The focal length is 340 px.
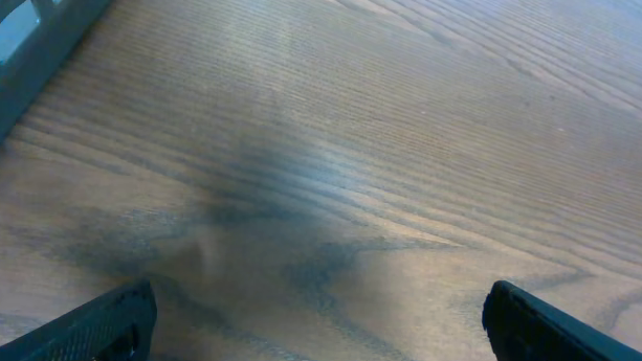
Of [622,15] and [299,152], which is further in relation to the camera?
[622,15]

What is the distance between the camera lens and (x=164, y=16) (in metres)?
0.213

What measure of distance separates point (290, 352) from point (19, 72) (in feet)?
0.590

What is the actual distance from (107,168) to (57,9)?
7.8cm

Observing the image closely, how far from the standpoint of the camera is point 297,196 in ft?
0.650

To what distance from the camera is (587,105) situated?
1.087 ft

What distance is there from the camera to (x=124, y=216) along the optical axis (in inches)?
6.47

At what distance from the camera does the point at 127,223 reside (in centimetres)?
16.4

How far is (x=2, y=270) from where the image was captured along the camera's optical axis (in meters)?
0.142

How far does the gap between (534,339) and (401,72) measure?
8.81 inches

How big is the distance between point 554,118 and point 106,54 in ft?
1.159

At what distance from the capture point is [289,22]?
0.245 meters

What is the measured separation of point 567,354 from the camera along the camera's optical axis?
0.065 m

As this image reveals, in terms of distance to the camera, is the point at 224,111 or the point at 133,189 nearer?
the point at 133,189

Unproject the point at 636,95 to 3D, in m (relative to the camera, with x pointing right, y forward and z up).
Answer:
(0.343, 0.368, 0.092)

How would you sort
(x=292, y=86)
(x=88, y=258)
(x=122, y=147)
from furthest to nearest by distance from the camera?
(x=292, y=86), (x=122, y=147), (x=88, y=258)

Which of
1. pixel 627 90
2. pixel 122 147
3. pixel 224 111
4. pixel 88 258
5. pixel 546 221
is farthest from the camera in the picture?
pixel 627 90

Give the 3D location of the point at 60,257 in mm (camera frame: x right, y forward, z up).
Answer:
(-116, 150, -35)

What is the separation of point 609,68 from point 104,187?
1.598ft

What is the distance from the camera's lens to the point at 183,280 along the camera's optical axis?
6.40 inches

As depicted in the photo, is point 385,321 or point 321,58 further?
point 321,58

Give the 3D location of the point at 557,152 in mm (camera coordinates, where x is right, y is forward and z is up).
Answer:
(203, 290, 24)

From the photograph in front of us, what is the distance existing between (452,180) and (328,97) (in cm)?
10.5
